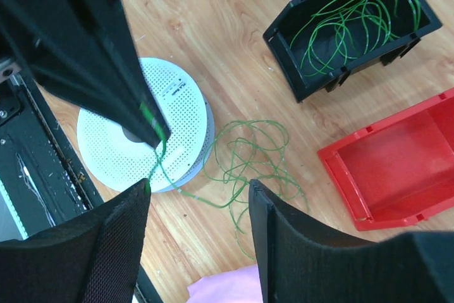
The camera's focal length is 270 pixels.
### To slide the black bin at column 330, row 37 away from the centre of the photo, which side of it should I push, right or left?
left

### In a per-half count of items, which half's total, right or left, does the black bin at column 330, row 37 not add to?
left

